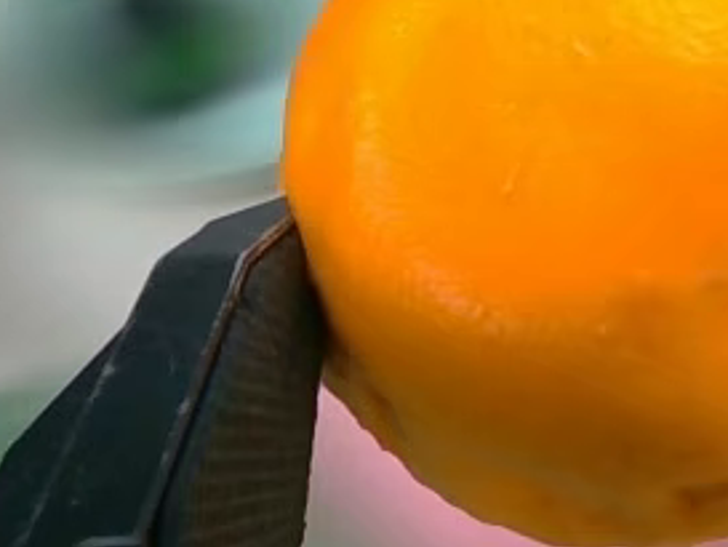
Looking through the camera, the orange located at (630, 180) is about 7 cm away.
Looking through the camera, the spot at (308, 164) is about 9 cm away.
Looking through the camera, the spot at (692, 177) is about 7 cm away.
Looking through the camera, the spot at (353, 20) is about 8 cm away.
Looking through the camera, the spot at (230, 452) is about 7 cm away.
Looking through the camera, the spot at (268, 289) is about 8 cm away.
